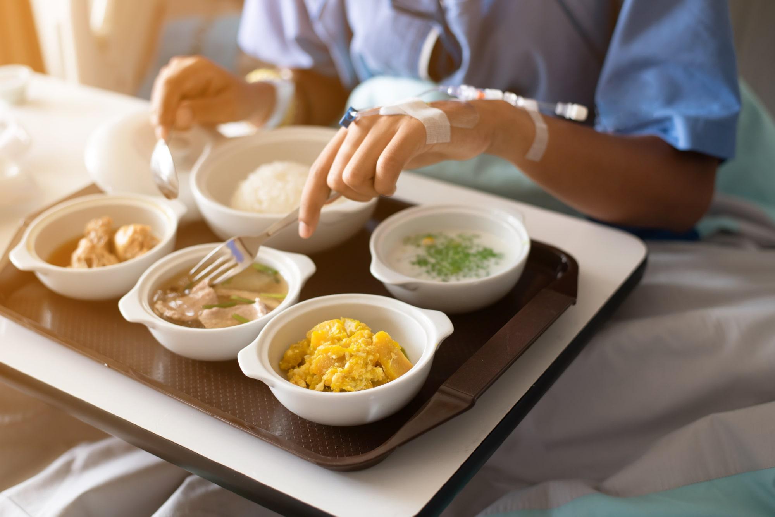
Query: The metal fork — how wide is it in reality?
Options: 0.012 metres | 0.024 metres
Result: 0.024 metres
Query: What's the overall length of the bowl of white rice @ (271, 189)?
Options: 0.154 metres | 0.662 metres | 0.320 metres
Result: 0.154 metres
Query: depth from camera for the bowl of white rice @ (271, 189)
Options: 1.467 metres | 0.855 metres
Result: 0.855 metres
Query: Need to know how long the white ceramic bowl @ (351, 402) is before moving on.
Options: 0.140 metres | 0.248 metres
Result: 0.140 metres
